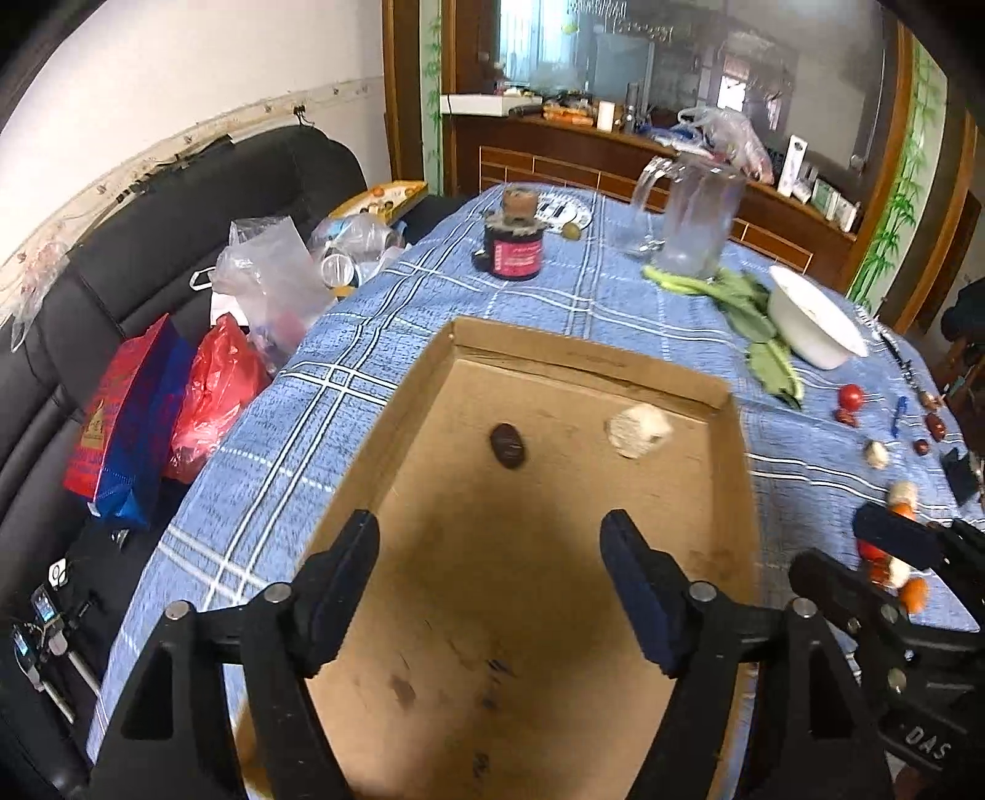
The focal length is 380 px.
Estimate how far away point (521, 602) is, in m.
0.170
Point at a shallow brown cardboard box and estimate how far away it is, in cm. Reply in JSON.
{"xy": [490, 668], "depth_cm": 14.8}
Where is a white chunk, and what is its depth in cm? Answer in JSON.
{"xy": [641, 429], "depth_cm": 20.7}
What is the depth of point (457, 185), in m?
1.084
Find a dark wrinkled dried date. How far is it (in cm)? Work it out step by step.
Location: (508, 445)
Endpoints: (499, 424), (515, 468)
Size in pixels = sqrt((515 - 499)**2 + (468 - 424)**2) = 47 px
Real size ~ 2.7 cm
Depth = focal length * real size / size in pixels = 380 * 2.7 / 47 = 21.8 cm
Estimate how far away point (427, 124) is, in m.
1.075
